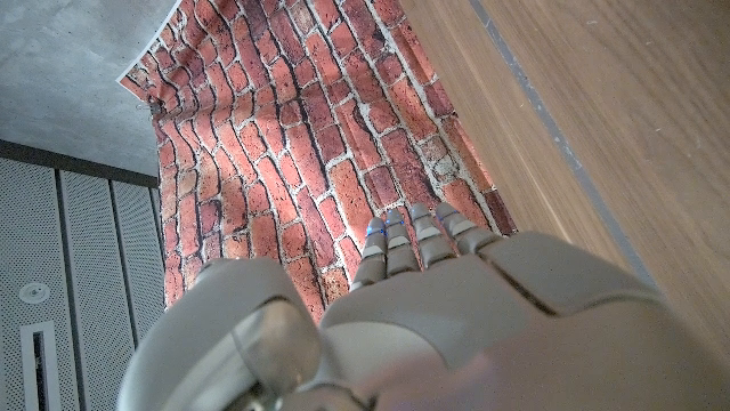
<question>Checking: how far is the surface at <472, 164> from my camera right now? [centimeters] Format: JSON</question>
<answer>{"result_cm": 54.9}</answer>
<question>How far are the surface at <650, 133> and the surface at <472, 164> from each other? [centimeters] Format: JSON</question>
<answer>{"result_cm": 37.6}</answer>
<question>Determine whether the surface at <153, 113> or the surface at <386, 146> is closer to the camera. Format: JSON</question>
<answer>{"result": "surface at <386, 146>"}</answer>
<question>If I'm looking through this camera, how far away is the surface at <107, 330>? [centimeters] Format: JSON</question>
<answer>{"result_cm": 107.2}</answer>
